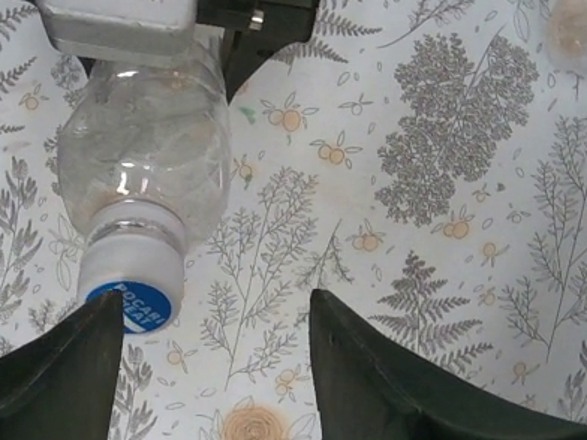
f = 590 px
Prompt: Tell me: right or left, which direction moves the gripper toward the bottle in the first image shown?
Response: left

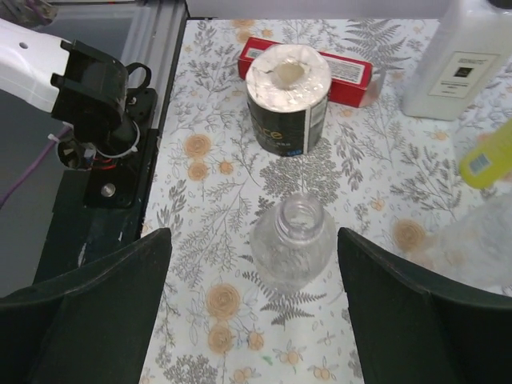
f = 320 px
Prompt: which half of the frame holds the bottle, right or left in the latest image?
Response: right

